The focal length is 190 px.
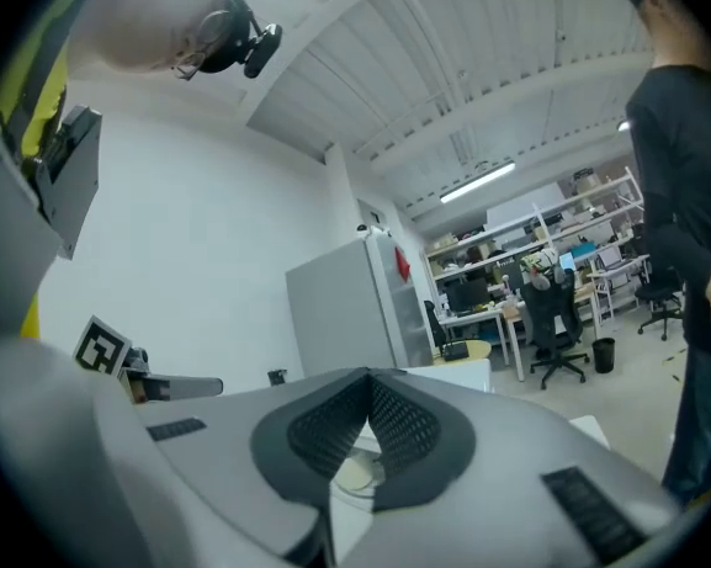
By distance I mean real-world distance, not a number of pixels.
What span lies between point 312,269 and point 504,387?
7.252 ft

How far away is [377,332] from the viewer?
0.705 m

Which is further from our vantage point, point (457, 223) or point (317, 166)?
point (457, 223)

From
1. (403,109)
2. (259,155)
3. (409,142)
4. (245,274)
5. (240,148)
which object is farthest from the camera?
(409,142)

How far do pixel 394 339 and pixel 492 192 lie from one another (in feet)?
12.283

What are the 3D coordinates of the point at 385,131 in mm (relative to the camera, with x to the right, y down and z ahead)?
(295, -1624, 1608)

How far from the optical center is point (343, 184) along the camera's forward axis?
63.46 inches

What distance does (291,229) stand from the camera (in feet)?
4.057

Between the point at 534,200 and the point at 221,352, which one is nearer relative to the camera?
the point at 221,352

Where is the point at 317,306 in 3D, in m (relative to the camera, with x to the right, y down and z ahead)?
(-0.178, 0.103, 0.857)

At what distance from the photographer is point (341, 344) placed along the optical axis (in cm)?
78.8

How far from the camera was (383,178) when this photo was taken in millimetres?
2482

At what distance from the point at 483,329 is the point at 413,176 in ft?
9.374

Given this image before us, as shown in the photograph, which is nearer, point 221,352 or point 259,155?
point 221,352

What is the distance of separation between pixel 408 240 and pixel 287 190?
226.6cm

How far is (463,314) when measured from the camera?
101.20 inches

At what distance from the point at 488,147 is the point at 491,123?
496mm

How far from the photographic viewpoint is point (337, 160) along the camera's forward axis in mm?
1660

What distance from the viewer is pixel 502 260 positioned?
2.424m

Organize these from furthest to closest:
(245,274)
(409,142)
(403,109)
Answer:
1. (409,142)
2. (403,109)
3. (245,274)

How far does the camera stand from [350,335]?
76.7 centimetres

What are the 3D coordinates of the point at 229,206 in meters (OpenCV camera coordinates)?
(-0.736, -0.440, 0.925)

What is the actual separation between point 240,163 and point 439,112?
2.015 m
